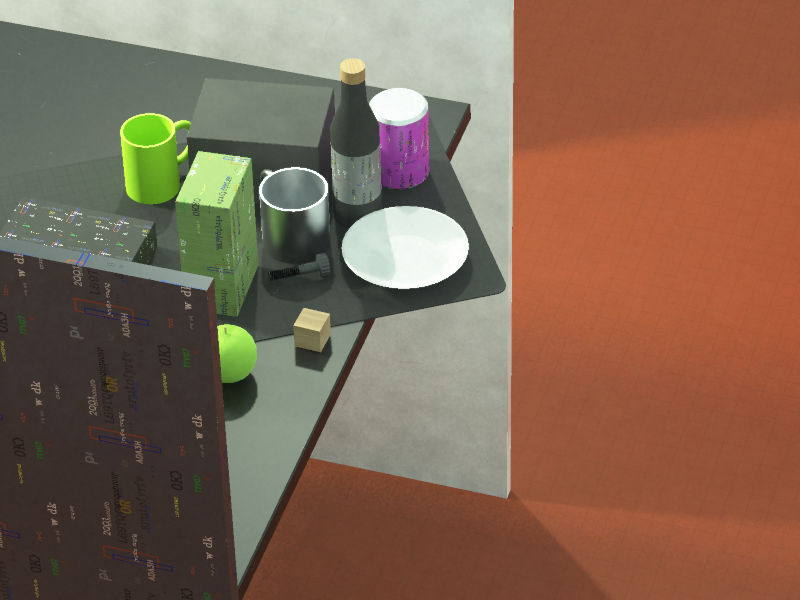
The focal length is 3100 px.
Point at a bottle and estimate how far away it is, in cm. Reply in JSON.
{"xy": [355, 149], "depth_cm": 375.3}
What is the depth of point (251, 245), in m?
3.739
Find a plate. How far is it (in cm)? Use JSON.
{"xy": [405, 247], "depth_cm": 380.3}
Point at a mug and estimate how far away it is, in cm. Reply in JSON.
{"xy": [294, 214], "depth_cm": 373.9}
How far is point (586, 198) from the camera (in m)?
5.236
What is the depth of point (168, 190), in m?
3.877
